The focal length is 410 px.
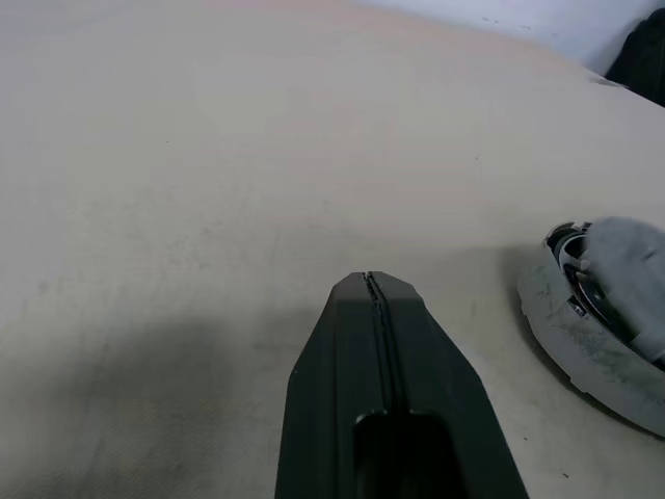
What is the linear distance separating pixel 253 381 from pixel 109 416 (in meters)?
0.037

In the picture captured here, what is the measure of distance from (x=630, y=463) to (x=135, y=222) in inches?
7.46

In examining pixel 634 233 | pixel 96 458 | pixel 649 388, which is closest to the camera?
pixel 96 458

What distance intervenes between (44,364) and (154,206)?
0.075m

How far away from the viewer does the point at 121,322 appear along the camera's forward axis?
4.86 inches

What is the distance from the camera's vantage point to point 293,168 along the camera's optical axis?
211mm

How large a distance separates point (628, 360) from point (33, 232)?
0.665ft

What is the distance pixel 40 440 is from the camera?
9.6 cm

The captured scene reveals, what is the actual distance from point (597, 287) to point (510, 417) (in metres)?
0.057

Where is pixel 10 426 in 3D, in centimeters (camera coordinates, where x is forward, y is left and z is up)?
(9.7, 7.7, -4.2)

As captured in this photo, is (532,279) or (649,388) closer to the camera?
(649,388)

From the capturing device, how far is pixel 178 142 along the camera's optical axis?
203 mm

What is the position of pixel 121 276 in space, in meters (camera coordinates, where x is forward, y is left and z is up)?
(0.136, 0.071, -0.008)

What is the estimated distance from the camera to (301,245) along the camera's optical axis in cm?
16.8

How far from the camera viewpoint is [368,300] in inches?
3.03

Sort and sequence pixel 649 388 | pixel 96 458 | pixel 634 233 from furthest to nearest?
pixel 634 233, pixel 649 388, pixel 96 458

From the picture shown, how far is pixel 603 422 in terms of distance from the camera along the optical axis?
0.454 ft

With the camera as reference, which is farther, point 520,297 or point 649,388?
point 520,297

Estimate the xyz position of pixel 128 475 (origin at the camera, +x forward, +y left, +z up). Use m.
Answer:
(0.095, 0.048, -0.052)

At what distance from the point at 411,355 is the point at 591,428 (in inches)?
4.33

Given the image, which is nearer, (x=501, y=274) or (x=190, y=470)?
(x=190, y=470)

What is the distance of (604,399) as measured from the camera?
13.7cm

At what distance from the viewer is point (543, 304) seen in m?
0.150
